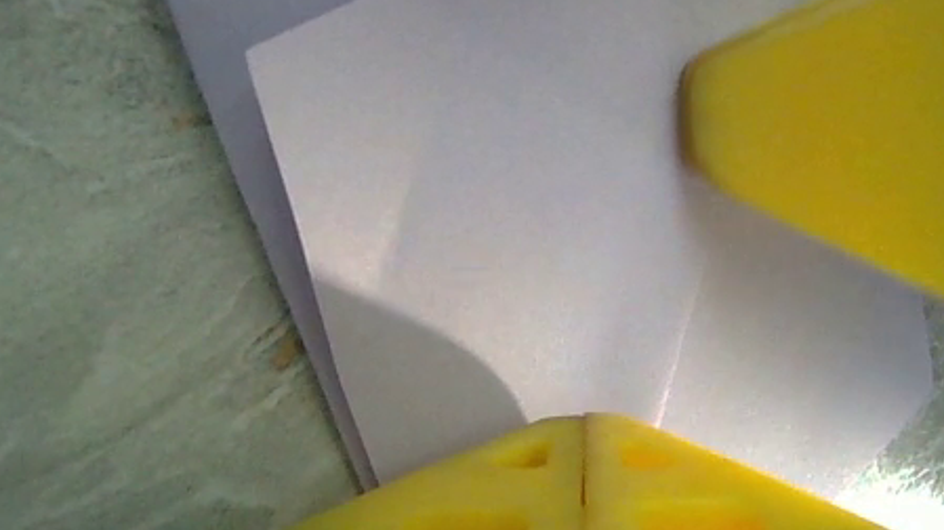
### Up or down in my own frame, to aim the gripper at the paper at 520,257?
Up

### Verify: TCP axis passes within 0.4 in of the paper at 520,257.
No

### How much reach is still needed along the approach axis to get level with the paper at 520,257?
0.7 cm

